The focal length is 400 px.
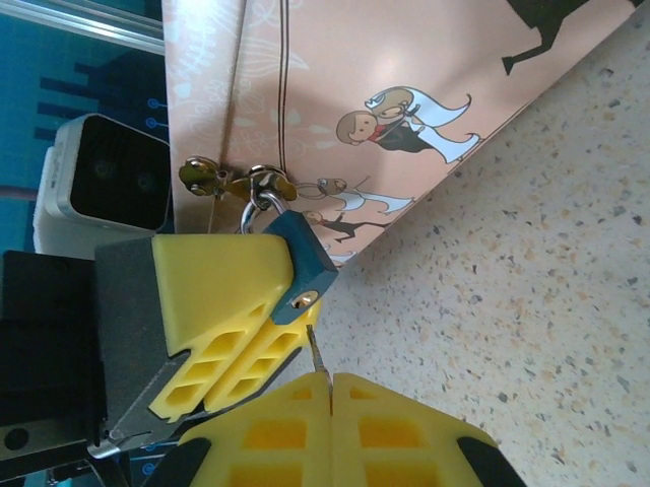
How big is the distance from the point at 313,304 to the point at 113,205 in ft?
0.322

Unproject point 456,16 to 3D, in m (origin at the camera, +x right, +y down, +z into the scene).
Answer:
(0.027, -0.048, 0.082)

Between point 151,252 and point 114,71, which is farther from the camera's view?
point 114,71

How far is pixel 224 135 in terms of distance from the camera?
10.6 centimetres

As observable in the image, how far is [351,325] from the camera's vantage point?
24.6cm

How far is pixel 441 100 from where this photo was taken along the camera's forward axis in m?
0.101

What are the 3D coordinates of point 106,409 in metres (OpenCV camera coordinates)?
(-0.069, 0.051, 0.124)

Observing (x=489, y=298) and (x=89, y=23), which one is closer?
(x=489, y=298)

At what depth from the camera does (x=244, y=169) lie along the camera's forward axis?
0.397 ft

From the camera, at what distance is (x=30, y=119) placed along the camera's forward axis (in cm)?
63.7

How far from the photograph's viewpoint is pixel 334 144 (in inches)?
4.43

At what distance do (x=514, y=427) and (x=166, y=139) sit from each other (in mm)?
737

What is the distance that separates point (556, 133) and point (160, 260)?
13.0cm

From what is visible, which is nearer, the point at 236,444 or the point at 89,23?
the point at 236,444

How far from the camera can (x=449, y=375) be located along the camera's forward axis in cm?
16.6

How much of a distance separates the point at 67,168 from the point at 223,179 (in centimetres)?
7.1

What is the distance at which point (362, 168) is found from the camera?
124 millimetres

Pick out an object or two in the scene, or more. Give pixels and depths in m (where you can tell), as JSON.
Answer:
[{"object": "key", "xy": [317, 350]}, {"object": "padlock", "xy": [307, 259], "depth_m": 0.109}]
